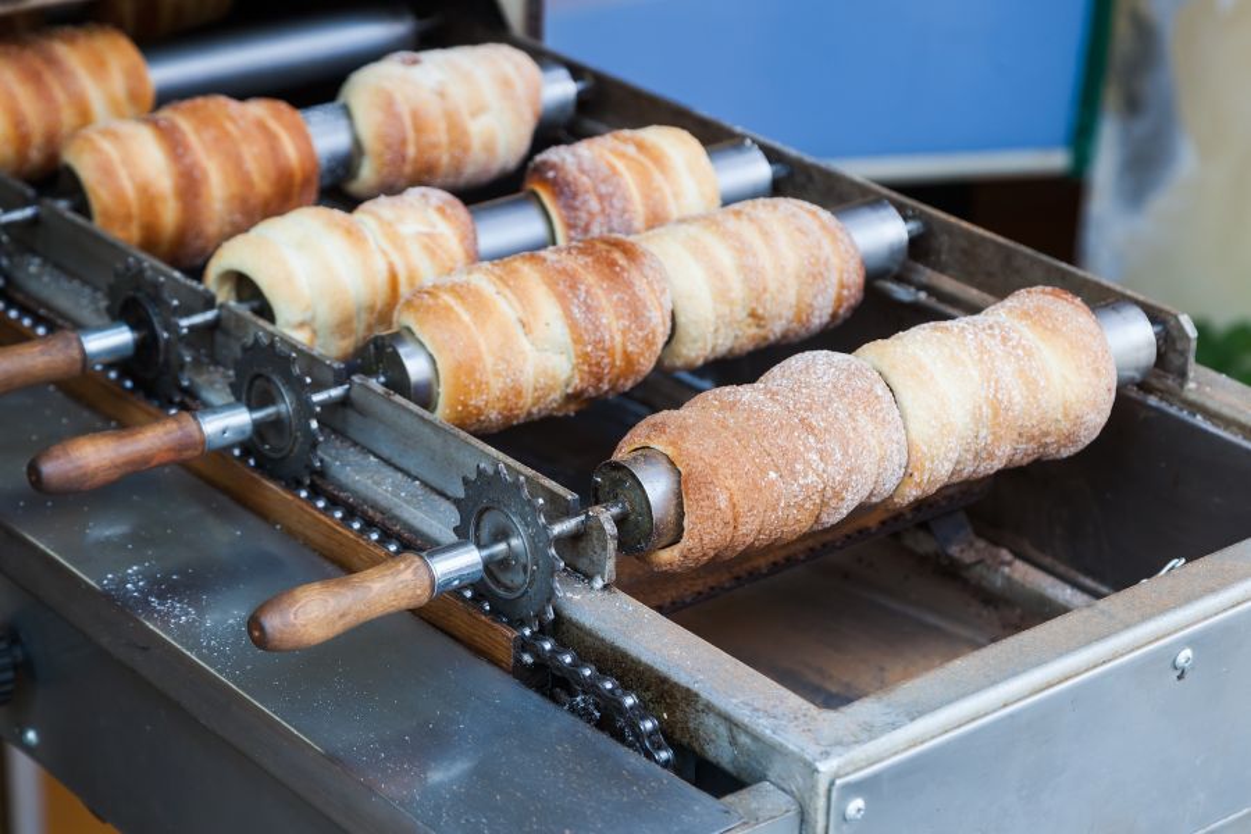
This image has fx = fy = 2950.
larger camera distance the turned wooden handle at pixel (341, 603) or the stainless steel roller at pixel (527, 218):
stainless steel roller
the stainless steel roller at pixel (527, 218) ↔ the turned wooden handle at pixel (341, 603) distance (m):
0.49
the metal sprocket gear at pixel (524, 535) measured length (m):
0.08
